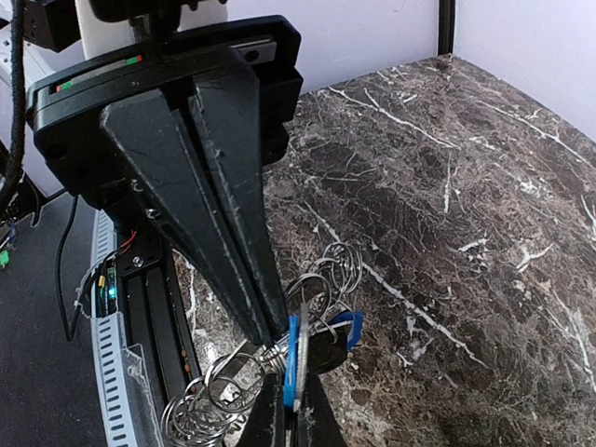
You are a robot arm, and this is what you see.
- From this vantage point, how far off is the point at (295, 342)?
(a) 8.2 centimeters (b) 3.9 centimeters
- (a) 8.2 centimeters
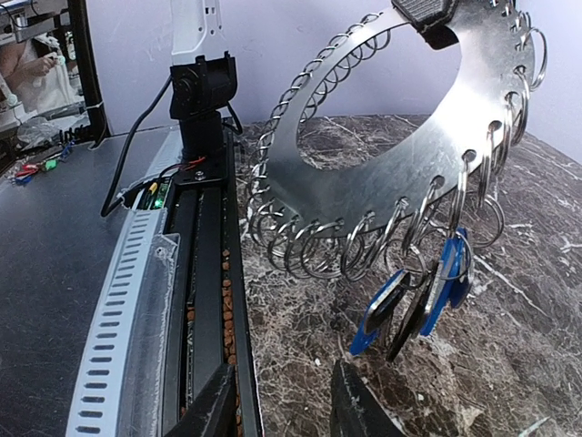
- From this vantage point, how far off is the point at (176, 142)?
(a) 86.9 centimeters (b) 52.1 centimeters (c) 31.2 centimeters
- (b) 52.1 centimeters
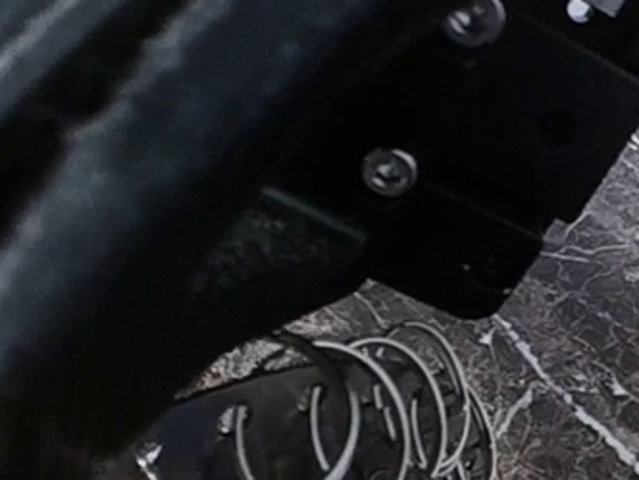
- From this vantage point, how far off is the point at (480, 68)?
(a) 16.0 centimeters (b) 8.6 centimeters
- (b) 8.6 centimeters
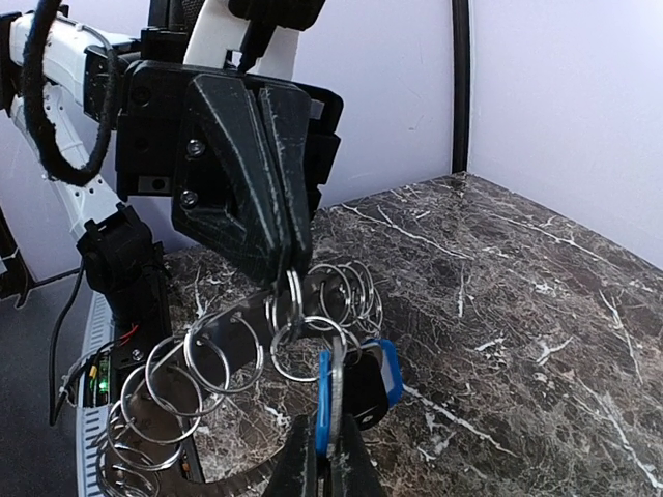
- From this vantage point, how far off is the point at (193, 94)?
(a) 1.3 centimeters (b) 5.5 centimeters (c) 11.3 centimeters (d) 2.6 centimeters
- (c) 11.3 centimeters
